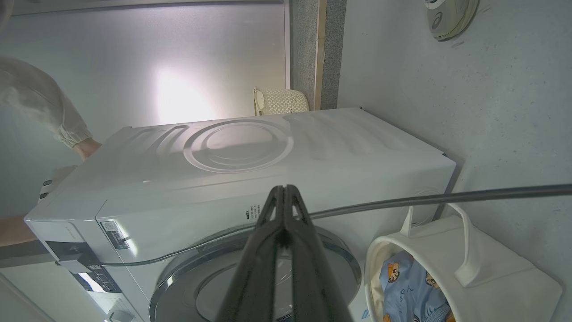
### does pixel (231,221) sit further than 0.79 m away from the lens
No

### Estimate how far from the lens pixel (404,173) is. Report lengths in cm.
I'd estimate 36 cm.

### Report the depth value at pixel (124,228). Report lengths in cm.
Depth: 30 cm.

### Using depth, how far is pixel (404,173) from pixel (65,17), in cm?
122 cm or so.

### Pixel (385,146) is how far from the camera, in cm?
That's 42 cm.

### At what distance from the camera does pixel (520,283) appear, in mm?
It's roughly 258 mm from the lens.

